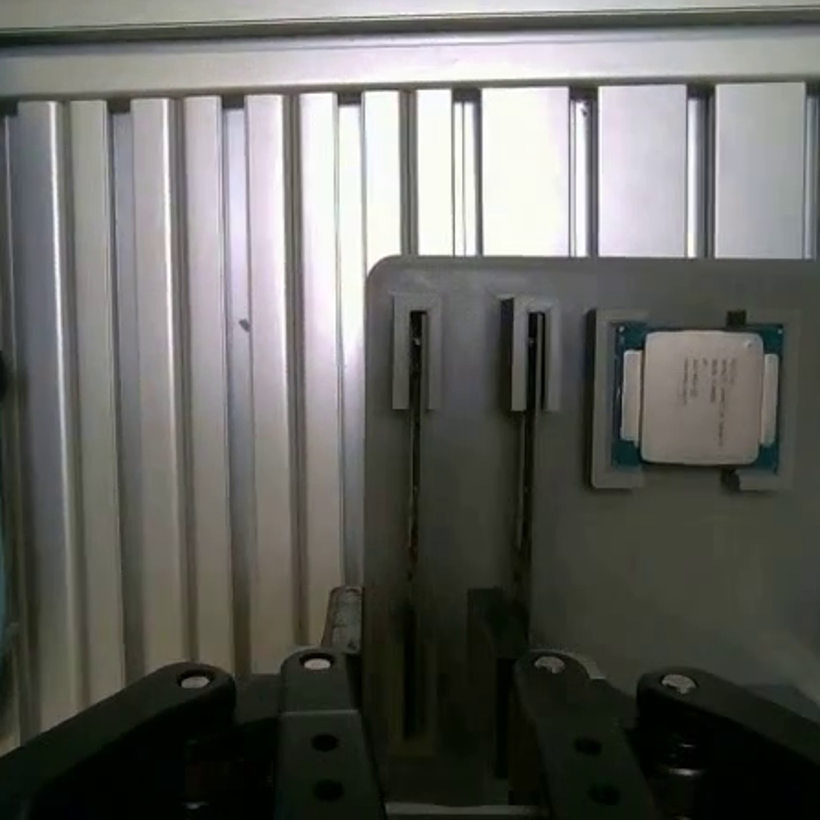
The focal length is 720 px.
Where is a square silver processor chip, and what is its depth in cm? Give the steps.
Location: (701, 375)
Endpoints: (699, 465), (704, 331)
Apparent size = sqrt((704 - 699)^2 + (465 - 331)^2) = 134 px
Physical size ≈ 4.2 cm
Depth = focal length * physical size / apparent size = 720 * 4.2 / 134 = 22.6 cm
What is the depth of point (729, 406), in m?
0.225
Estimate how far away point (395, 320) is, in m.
0.228
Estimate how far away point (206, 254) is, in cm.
24.8
